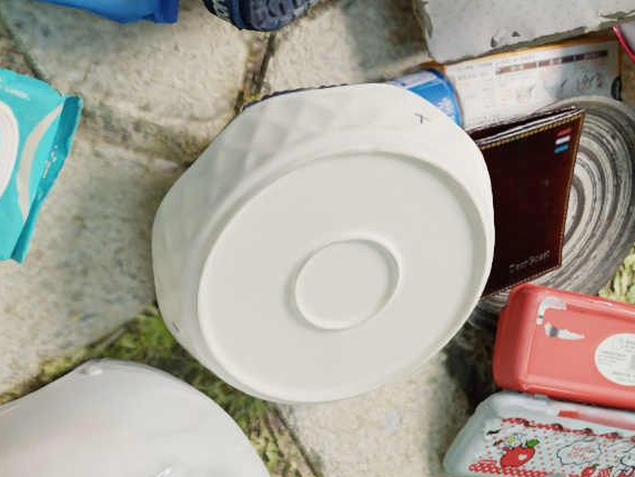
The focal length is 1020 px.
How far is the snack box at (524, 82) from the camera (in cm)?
68.9
